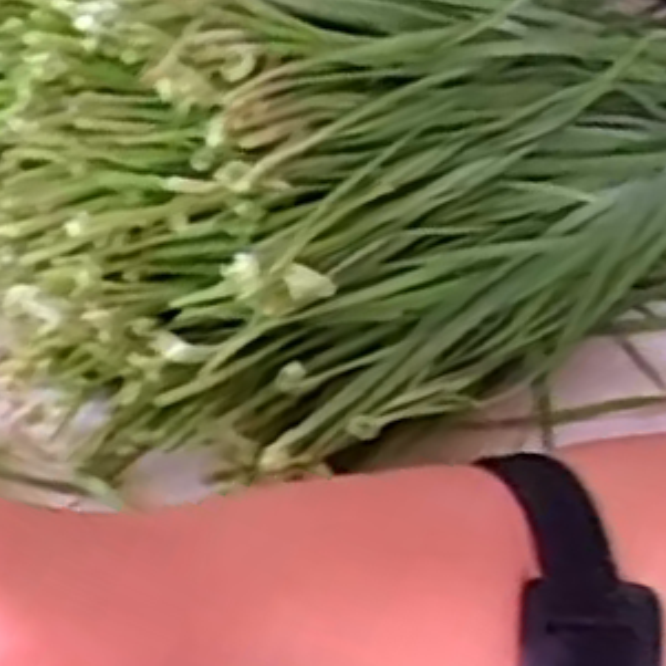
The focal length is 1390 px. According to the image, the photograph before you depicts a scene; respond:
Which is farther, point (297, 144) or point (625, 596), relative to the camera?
point (297, 144)

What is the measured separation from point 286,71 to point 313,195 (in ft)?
0.136

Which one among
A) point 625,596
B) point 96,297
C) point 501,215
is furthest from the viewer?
point 501,215

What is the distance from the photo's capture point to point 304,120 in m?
0.449

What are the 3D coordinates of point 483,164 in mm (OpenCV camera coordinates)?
(53, -60, 498)

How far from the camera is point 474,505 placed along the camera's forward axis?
37.0 centimetres

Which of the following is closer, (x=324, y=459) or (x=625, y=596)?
(x=625, y=596)

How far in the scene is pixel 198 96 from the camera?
41.1 cm

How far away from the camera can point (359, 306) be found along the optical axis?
0.466m

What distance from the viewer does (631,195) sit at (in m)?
0.528

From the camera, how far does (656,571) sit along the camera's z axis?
36.5cm

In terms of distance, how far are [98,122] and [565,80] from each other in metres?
0.180

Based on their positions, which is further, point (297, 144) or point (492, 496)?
point (297, 144)

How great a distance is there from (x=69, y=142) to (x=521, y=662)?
21.7cm

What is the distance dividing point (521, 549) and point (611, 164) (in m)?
0.219

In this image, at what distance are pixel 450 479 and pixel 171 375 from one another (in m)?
0.103

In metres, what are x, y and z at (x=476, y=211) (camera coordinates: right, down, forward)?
(0.050, -0.043, 0.492)

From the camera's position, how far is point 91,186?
0.441 metres

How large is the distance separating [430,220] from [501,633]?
169 mm

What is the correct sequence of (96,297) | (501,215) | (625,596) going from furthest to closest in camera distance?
(501,215) → (96,297) → (625,596)

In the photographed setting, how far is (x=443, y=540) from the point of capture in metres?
0.360

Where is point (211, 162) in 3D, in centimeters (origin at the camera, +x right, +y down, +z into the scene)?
(-3.9, -5.4, 44.2)

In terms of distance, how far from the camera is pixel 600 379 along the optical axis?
0.516 m
